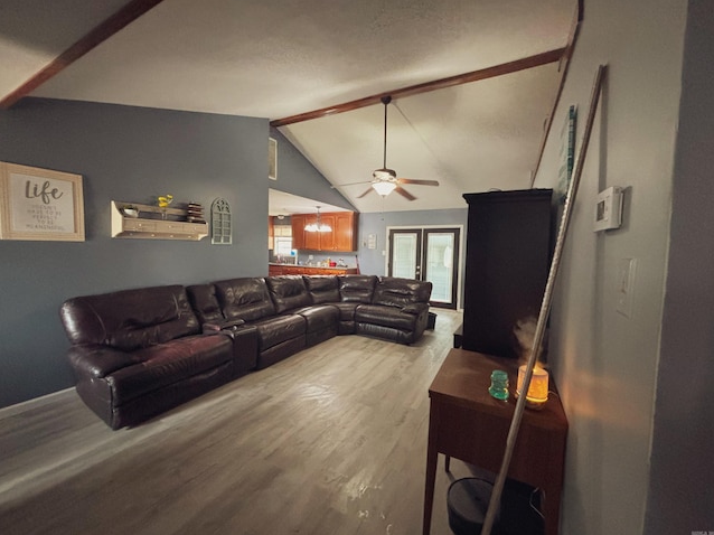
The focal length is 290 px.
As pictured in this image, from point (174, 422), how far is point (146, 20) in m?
2.69

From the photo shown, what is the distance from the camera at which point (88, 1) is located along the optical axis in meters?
1.46

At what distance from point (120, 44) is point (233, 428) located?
107 inches

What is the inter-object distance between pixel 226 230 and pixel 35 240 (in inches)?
72.6

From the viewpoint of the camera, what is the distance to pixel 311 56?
7.81 feet

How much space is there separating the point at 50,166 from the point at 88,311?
1252 millimetres

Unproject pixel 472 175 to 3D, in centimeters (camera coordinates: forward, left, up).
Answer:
(537, -211, 169)

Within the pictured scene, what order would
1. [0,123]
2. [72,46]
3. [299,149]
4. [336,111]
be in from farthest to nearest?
[299,149] > [336,111] > [0,123] > [72,46]

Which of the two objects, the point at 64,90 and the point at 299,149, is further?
the point at 299,149

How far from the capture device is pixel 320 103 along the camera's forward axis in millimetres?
3750

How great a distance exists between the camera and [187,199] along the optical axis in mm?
3526

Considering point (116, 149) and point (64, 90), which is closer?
point (64, 90)

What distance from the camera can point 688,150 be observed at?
1.65ft

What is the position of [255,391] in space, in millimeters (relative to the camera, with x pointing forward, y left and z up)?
(2781, 957, -1165)

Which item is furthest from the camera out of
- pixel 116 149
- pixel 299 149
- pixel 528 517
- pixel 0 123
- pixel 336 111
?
pixel 299 149

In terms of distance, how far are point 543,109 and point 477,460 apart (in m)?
3.87

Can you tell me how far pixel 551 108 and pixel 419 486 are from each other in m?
3.75

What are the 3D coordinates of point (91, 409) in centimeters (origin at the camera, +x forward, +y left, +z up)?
(238, 214, -114)

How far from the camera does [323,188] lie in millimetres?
6467

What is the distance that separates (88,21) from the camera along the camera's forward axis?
62.0 inches

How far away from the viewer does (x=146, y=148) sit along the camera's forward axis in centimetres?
310

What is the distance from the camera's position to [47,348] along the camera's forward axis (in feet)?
8.31

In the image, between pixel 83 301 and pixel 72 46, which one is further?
pixel 83 301
